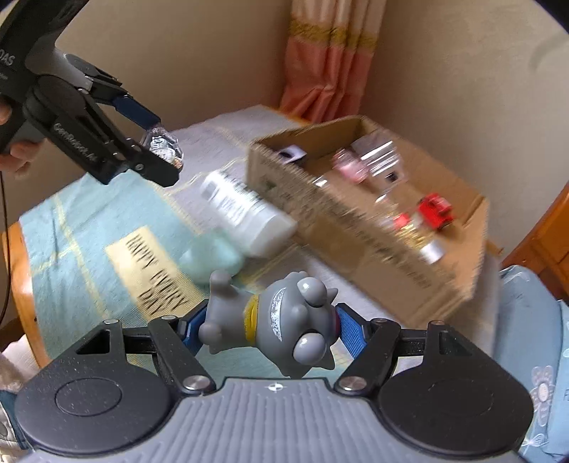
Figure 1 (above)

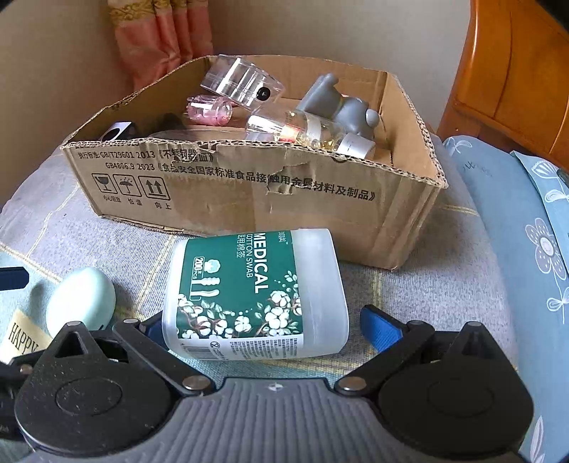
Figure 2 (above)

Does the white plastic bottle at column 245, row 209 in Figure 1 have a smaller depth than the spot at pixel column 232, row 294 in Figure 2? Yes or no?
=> No.
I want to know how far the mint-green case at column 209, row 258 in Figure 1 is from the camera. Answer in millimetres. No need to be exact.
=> About 222 mm.
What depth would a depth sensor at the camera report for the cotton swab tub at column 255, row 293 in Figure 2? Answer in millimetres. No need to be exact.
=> About 104 mm.
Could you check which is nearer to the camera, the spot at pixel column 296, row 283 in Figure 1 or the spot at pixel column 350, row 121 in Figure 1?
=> The spot at pixel column 296, row 283 in Figure 1.
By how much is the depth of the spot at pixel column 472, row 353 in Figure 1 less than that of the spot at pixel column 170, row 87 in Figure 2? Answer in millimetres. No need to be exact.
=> 183 mm.
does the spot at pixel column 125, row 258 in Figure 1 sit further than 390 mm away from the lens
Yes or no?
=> No.
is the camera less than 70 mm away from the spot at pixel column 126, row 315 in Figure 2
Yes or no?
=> No.
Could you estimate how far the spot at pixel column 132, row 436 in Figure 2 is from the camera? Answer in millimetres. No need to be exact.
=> About 37 mm.
